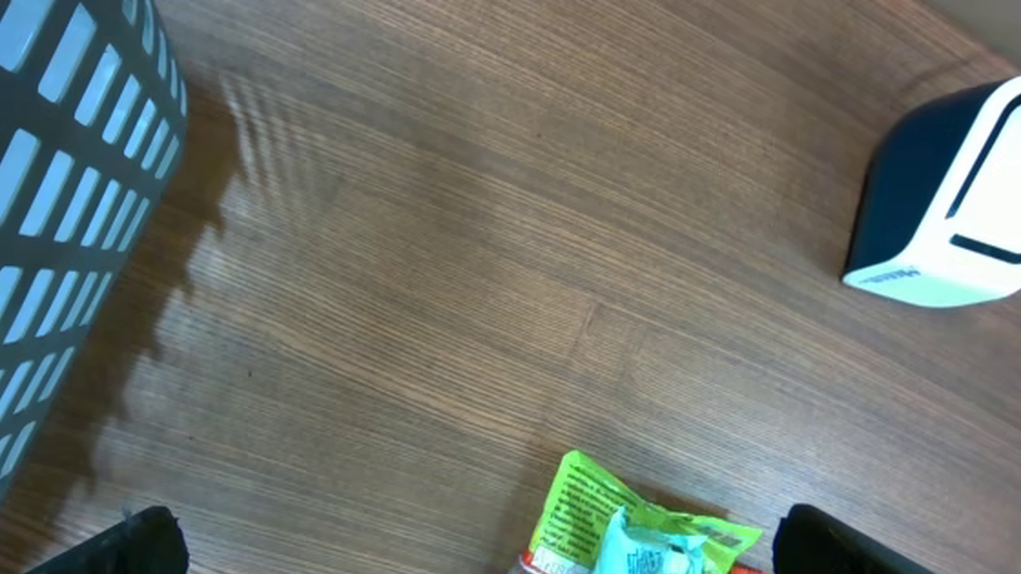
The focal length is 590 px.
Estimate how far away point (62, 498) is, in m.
0.30
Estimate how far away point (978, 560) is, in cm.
42.0
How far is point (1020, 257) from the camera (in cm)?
34.0
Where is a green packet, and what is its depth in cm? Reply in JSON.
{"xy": [587, 494], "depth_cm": 33.7}
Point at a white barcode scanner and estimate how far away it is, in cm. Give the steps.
Location: (961, 212)
Edge pixels: (939, 306), (992, 85)
Apparent size = sqrt((992 - 939)**2 + (306 - 85)**2) = 227 px
Actual size ~ 13.3 cm
Distance = focal length * actual size / apparent size = 590 * 13.3 / 227 = 34.6 cm
